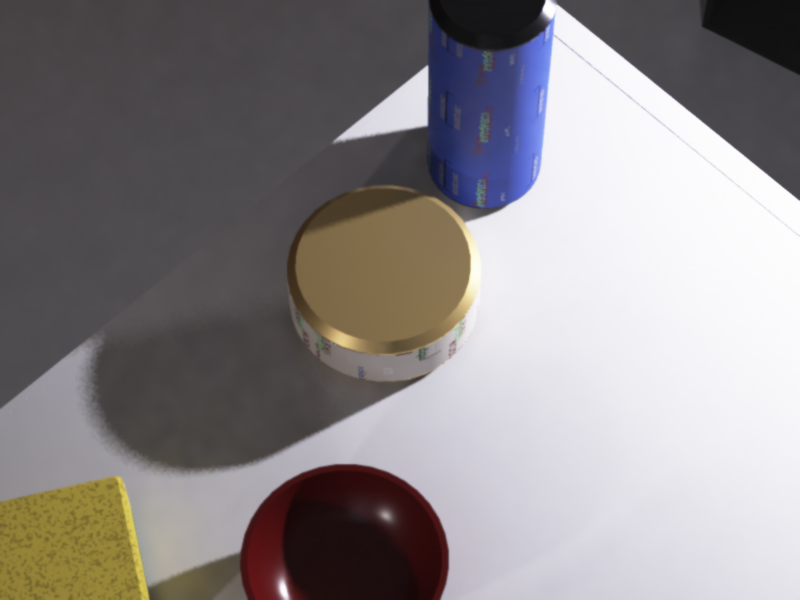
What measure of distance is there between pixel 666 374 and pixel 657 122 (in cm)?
13.3

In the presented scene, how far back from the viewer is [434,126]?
3.205ft

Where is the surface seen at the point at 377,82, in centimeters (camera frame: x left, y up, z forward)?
(2.8, 27.1, 274.9)

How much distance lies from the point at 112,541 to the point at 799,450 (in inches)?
11.73

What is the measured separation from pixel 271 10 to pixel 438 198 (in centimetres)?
182.1

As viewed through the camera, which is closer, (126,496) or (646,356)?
(126,496)

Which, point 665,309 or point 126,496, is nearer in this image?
point 126,496

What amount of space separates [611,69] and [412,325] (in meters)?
0.19

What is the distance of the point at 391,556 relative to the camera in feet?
3.05

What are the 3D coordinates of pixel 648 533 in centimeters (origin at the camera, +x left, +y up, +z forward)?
(-10.6, -9.9, 93.8)

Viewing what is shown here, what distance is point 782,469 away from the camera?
952mm

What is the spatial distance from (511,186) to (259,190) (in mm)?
1692

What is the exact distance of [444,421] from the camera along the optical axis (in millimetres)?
964

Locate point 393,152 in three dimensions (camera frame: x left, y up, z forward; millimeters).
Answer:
(3, 69, 1031)

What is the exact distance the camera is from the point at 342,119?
8.933ft

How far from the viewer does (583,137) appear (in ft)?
3.39

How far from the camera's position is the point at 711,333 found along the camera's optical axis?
98.4 cm

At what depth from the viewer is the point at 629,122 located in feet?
3.41

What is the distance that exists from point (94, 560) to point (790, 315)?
1.077ft

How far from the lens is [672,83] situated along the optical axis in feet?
9.01
